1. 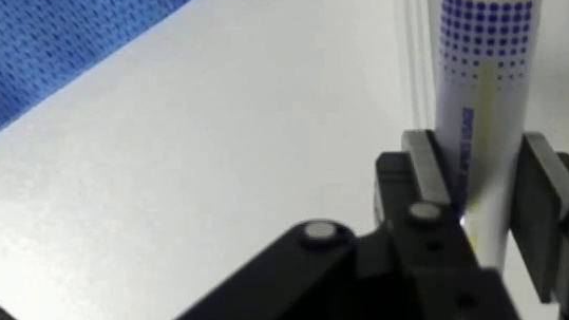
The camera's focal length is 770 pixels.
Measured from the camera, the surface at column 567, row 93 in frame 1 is 25.8 cm away.
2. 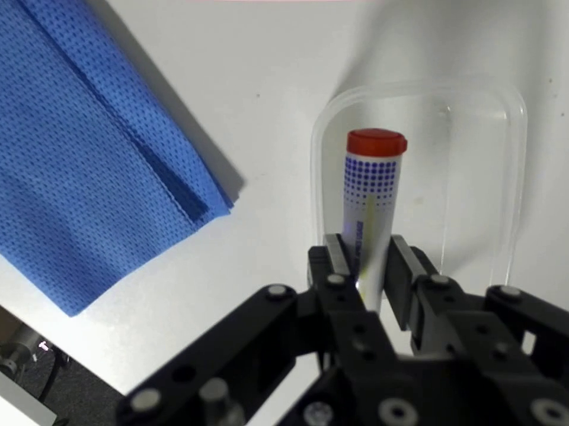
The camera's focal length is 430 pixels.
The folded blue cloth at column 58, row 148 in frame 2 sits 24.3 cm from the camera.
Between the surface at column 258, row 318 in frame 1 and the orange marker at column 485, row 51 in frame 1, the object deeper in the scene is the orange marker at column 485, row 51 in frame 1.
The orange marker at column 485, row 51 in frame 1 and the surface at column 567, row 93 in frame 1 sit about 12.8 cm from each other.
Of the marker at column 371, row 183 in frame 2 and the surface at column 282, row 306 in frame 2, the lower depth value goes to the surface at column 282, row 306 in frame 2.
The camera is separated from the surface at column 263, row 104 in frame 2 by 25.2 cm.
